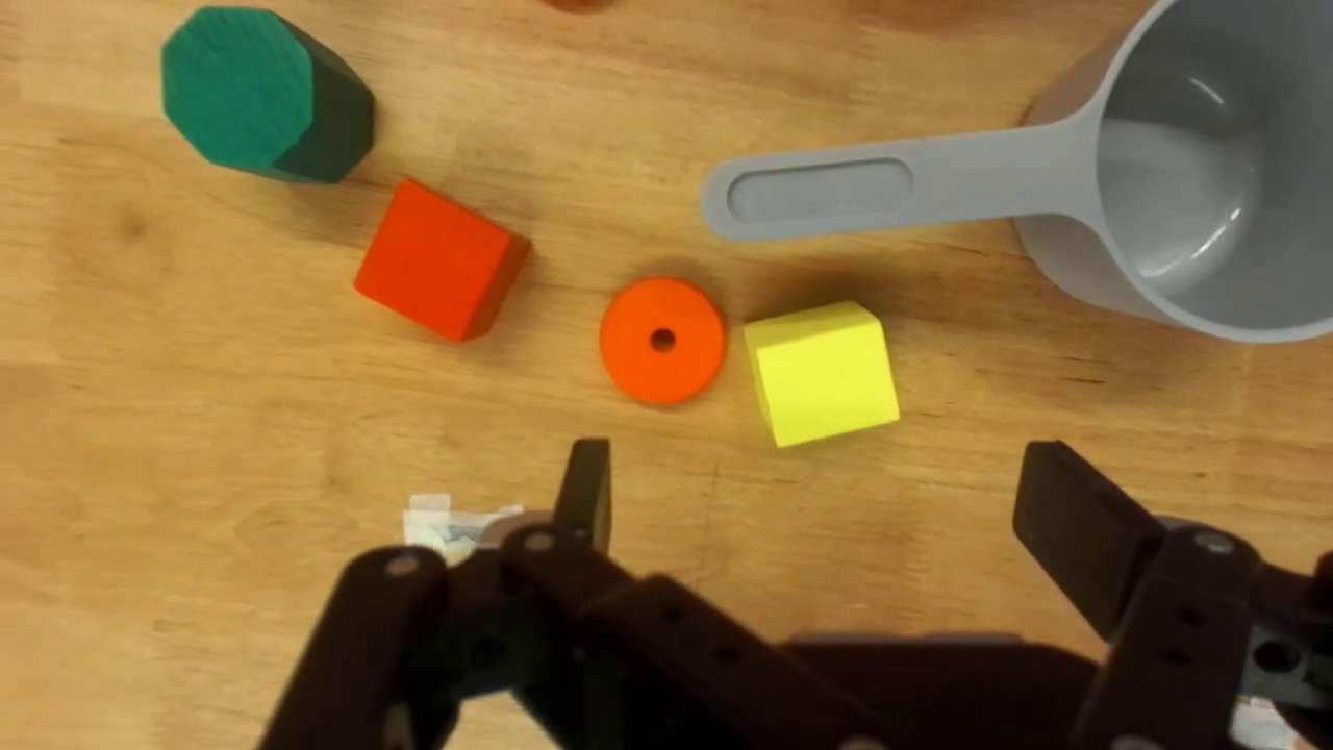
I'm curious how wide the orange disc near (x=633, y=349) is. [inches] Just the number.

1.4

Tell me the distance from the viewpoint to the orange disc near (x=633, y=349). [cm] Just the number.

22.0

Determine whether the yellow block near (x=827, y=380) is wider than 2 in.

No.

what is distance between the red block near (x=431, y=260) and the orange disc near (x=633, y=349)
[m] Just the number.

0.060

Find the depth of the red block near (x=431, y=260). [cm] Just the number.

19.8

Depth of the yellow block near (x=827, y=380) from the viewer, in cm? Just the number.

20.3

